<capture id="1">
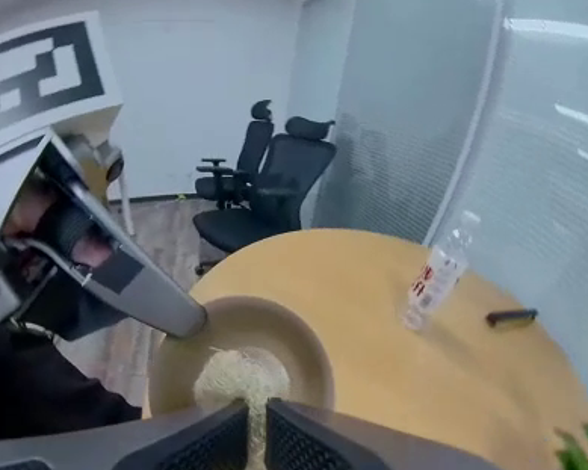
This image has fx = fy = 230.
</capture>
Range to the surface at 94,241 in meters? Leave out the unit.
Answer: 0.082
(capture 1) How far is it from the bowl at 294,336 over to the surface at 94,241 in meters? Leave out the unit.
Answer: 0.133
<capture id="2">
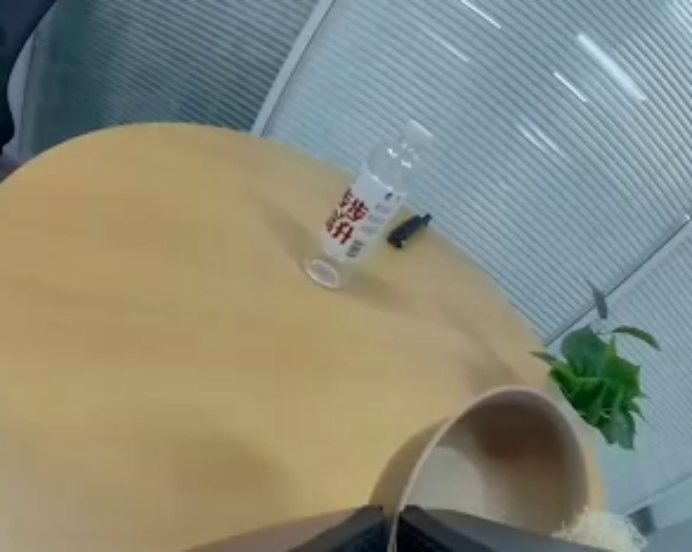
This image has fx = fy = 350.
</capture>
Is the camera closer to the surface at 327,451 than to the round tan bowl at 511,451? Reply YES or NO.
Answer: NO.
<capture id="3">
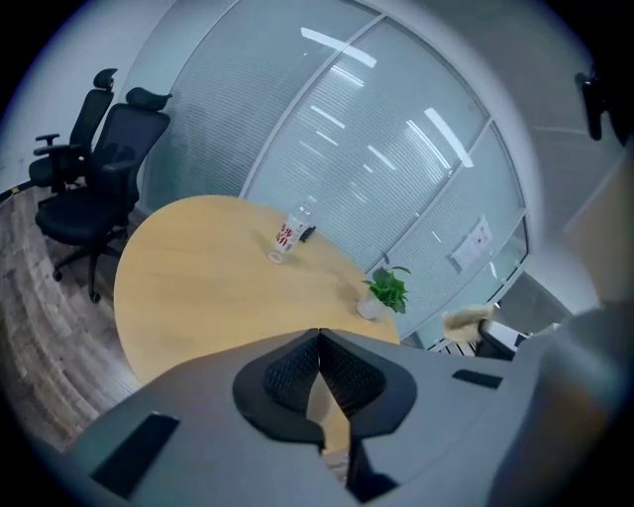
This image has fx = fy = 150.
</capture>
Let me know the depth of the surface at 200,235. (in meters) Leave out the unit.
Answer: 0.357
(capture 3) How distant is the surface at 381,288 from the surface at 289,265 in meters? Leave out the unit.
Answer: 0.321
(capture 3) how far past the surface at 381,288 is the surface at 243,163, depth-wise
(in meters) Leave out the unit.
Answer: 0.404
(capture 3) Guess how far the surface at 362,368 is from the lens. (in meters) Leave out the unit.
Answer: 0.063
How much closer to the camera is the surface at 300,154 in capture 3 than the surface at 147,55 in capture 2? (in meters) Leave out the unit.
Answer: 0.270
